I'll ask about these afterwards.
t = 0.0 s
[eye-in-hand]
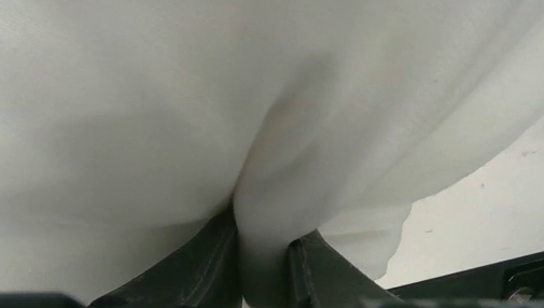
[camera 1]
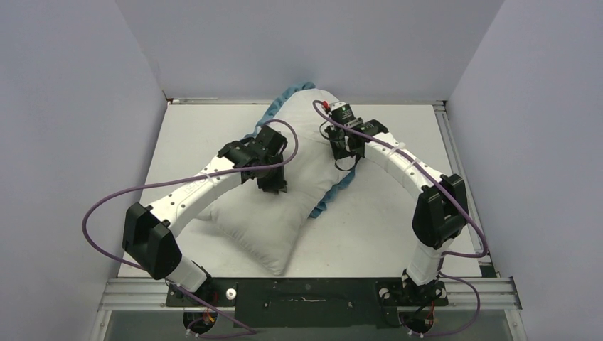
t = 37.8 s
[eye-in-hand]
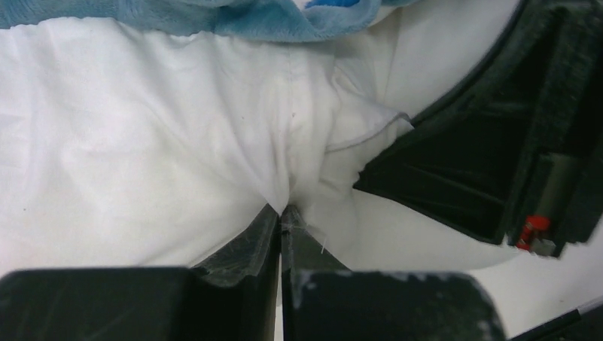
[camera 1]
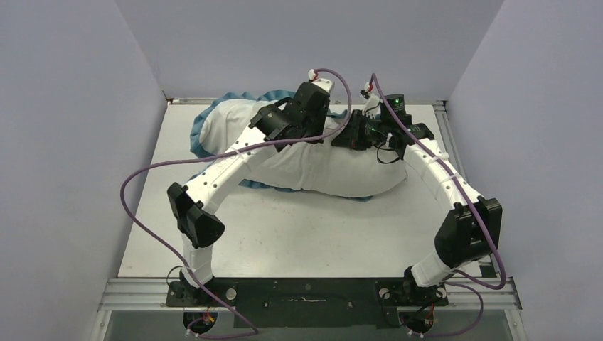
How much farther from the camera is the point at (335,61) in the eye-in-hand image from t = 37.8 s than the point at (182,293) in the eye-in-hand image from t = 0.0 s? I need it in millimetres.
71
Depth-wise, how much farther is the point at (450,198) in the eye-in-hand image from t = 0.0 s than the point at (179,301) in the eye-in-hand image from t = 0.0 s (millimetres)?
304
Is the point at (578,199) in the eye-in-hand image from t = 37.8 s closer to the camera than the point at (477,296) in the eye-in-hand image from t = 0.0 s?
Yes
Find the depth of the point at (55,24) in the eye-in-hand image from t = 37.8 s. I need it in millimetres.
135
